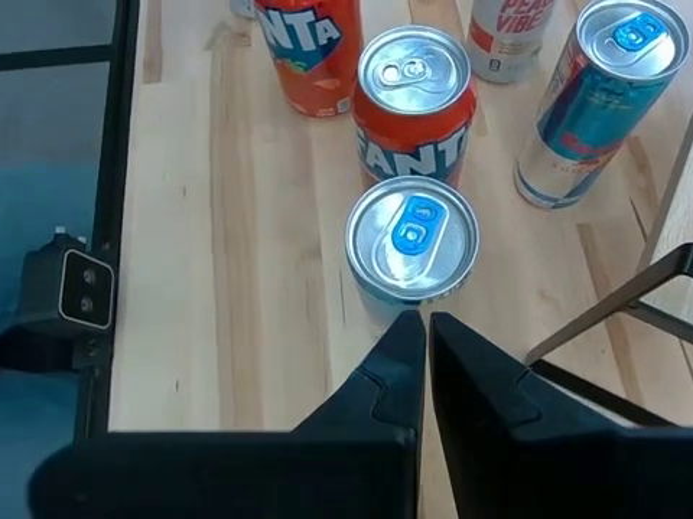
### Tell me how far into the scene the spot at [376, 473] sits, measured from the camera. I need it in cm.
The depth of the spot at [376, 473] is 3.4 centimeters.

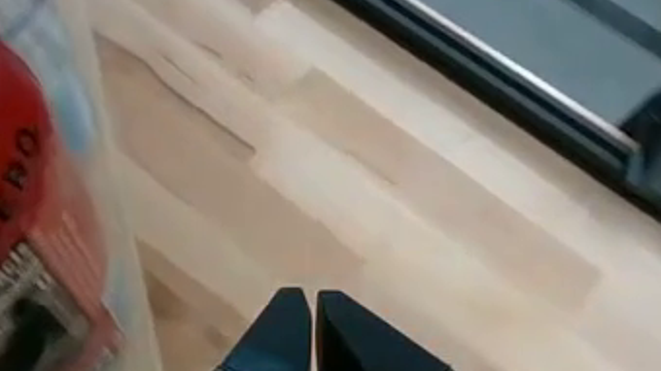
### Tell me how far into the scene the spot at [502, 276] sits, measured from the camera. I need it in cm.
The depth of the spot at [502, 276] is 38.4 centimeters.

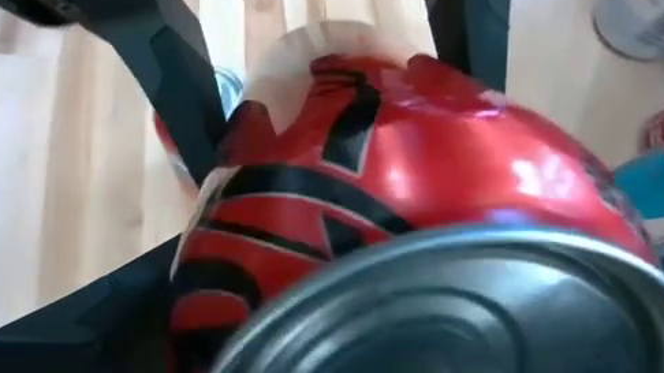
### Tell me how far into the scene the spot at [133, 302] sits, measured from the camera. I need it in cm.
The depth of the spot at [133, 302] is 6.6 centimeters.

